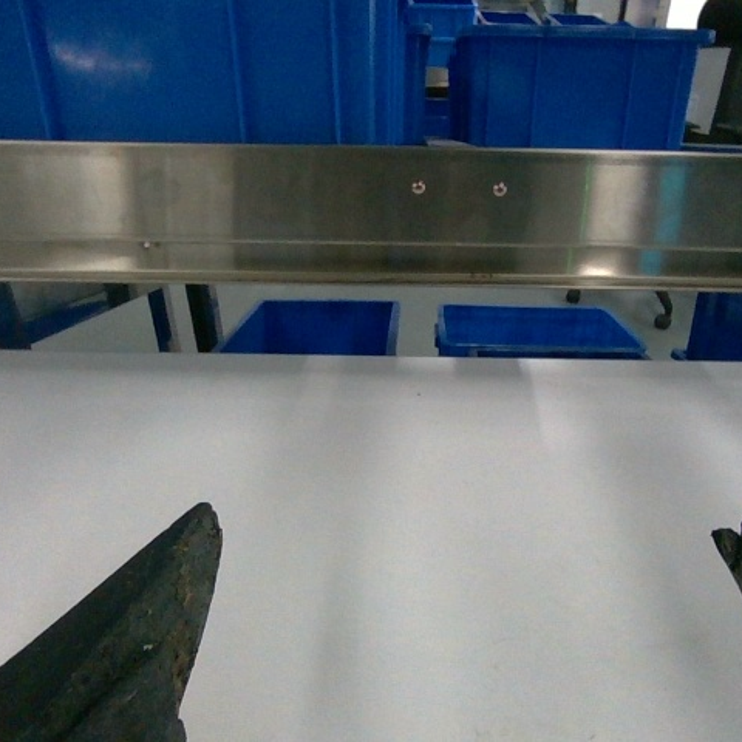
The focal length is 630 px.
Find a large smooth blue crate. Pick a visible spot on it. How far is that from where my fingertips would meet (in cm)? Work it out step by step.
Where the fingertips would meet: pixel (482, 526), depth: about 10.0 cm
Large smooth blue crate: pixel (555, 70), depth: about 88.0 cm
Ahead = object depth - fingertip depth = 88.0 - 10.0 = 78.0 cm
Right of the fingertips: about 17.2 cm
Down from the fingertips: about -46.9 cm
Total distance = sqrt(ahead^2 + right^2 + down^2) = sqrt(78.0^2 + 17.2^2 + (-46.9)^2) = 92.6 cm
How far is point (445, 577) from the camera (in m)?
0.345
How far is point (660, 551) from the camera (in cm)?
36.4
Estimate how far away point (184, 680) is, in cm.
8.8
